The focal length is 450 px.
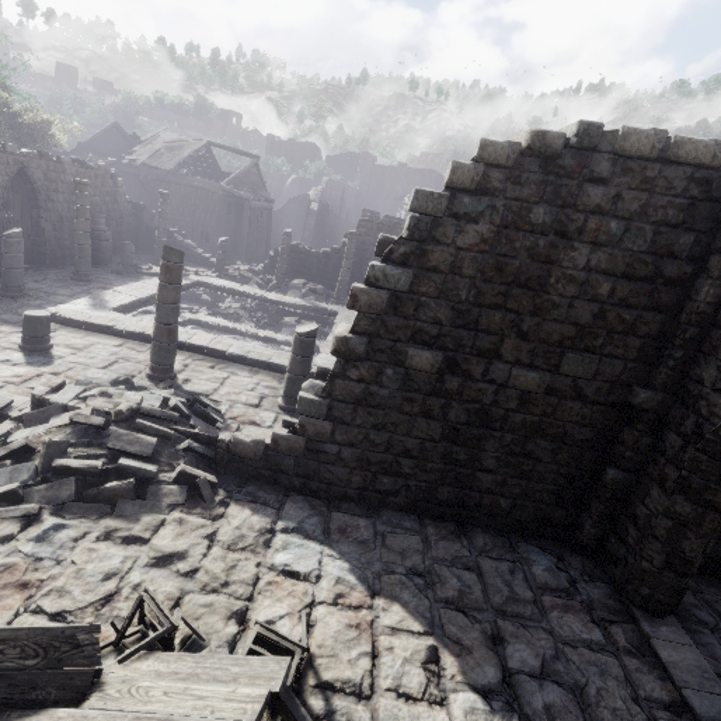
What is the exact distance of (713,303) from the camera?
263 inches

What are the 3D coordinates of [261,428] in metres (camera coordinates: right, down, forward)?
(-2.28, 1.53, 10.21)

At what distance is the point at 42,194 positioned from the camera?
17781mm

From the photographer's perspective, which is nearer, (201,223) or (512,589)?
(512,589)

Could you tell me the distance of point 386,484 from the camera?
329 inches

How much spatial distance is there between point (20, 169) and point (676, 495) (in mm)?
22392

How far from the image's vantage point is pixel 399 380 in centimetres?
773

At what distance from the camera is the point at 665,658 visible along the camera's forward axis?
6525 mm

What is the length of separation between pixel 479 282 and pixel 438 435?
2.74 m

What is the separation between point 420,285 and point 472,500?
4.07 m

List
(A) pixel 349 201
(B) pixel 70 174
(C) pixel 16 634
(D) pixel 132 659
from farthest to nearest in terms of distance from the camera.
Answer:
(A) pixel 349 201 → (B) pixel 70 174 → (D) pixel 132 659 → (C) pixel 16 634

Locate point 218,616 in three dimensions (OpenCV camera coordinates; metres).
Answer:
(-1.80, 3.20, 5.71)

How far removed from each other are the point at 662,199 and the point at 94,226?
74.8ft

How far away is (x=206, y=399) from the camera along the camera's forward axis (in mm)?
10563

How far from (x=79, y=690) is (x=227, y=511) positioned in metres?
3.23

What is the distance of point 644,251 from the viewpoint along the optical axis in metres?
6.82

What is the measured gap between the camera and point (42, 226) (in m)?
18.1

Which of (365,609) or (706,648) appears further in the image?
(706,648)

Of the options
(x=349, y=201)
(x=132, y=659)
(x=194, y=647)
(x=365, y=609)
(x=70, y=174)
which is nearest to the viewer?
(x=132, y=659)

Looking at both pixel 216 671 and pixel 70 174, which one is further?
pixel 70 174

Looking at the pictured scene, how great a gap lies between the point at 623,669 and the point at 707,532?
86.4 inches

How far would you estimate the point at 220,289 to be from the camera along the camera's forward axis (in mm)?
21395

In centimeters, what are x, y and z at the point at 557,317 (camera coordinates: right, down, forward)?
(309, -70, 724)
